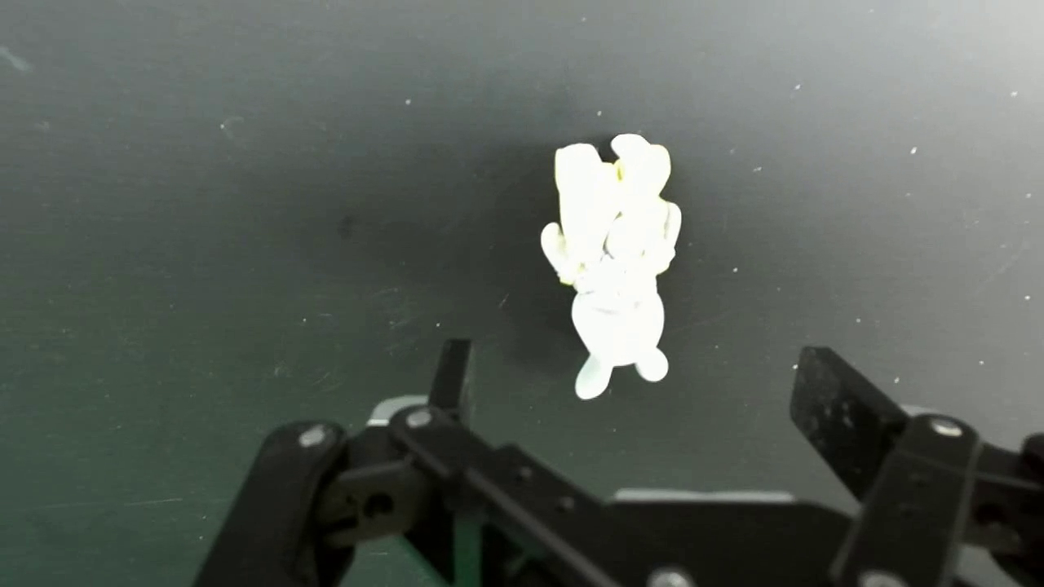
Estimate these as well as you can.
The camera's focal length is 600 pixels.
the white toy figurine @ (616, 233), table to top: 29 mm.
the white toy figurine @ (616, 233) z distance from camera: 199 mm.
